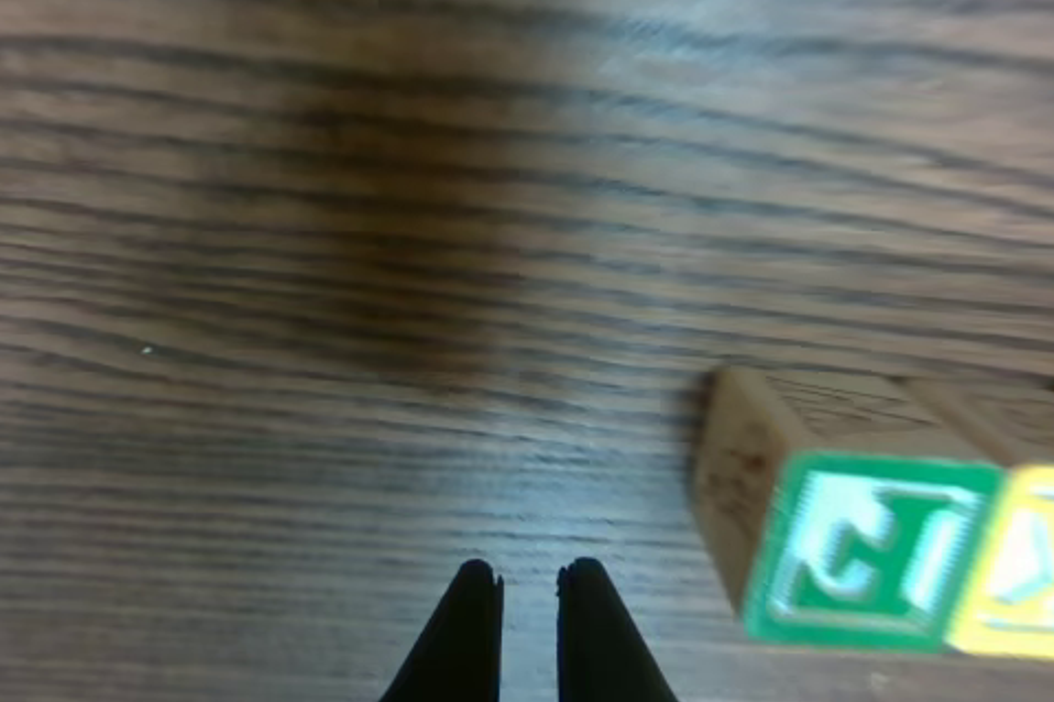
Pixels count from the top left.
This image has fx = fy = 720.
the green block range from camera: 9.2 cm
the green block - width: 2.8 cm
